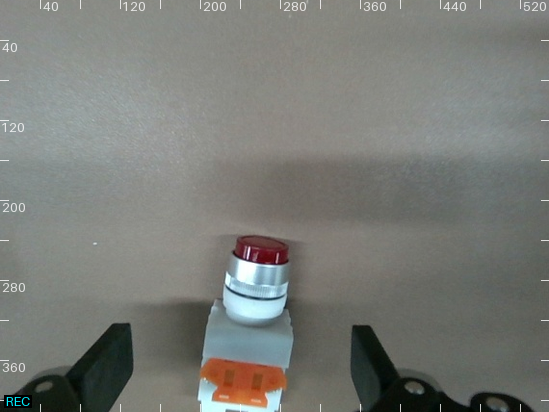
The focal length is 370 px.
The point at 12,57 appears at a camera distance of 0.164 m.
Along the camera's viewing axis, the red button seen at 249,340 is 0.156 m out.
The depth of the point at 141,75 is 0.167 m.
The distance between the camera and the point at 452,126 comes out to 0.174 m.
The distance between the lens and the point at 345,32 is 0.167 m.
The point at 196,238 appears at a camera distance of 0.178 m.
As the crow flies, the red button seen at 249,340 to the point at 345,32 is 0.141 m.
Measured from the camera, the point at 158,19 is 0.164 m away.
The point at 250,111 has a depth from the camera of 0.171 m.
